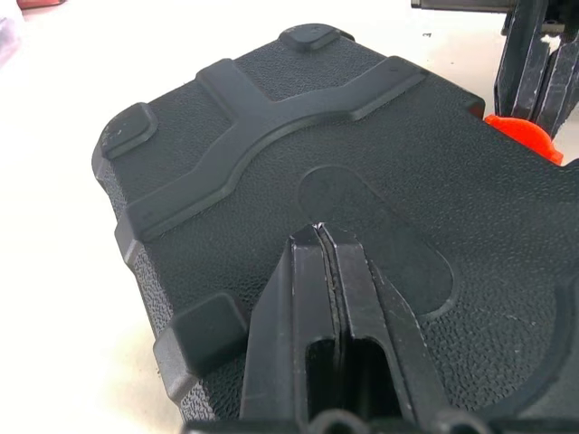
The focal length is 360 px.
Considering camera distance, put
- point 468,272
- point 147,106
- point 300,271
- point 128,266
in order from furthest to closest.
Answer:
point 147,106
point 128,266
point 468,272
point 300,271

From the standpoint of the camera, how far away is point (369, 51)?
0.159m

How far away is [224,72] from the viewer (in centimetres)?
17.0

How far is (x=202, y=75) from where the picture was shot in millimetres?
172

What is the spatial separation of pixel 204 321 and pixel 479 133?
10.8cm

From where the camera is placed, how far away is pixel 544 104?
0.133 m

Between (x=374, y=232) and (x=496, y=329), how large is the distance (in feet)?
0.129

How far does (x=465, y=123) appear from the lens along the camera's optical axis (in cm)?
12.5

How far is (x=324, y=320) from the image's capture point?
6.1 centimetres

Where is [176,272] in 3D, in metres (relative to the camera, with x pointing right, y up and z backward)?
(-0.036, -0.017, -0.113)

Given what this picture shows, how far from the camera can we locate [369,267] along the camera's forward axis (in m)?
0.078

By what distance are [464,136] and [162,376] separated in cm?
12.2

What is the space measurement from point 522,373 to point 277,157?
0.098 metres

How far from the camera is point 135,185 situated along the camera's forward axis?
0.458 ft

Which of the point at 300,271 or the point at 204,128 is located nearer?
the point at 300,271

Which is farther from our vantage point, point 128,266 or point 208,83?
point 208,83

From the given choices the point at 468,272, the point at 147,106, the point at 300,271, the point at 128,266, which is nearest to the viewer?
the point at 300,271

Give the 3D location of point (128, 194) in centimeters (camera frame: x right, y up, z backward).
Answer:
(-6.2, 0.9, -13.7)

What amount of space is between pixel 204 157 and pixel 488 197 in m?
0.100

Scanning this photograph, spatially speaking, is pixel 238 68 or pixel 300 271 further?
pixel 238 68

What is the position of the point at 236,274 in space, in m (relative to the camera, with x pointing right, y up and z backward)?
(-0.016, -0.018, -0.111)

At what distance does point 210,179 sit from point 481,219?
0.090 m

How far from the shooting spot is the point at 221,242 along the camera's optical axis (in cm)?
11.8
